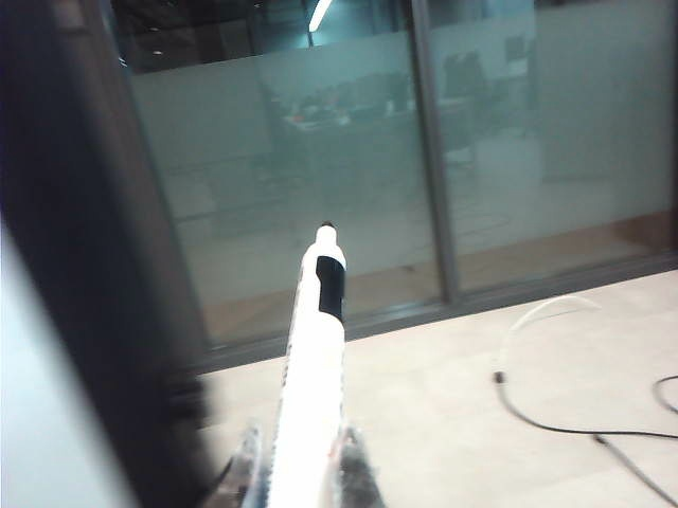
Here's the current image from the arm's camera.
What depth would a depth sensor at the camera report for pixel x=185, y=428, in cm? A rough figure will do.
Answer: 19 centimeters
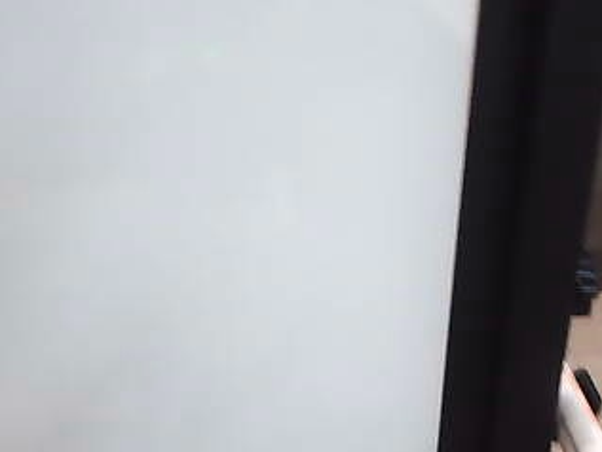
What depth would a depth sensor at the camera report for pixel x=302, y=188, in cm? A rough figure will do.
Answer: 28 centimeters
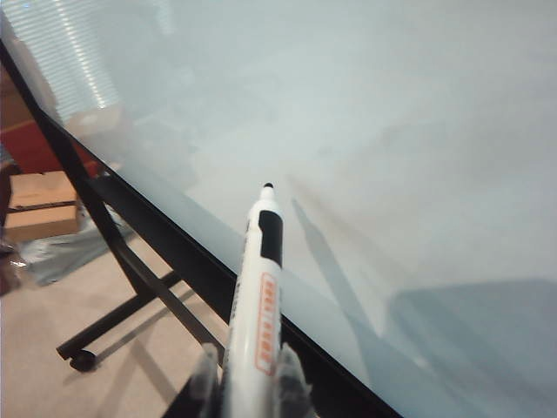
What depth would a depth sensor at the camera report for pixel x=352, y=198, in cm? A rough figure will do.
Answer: 19 centimeters
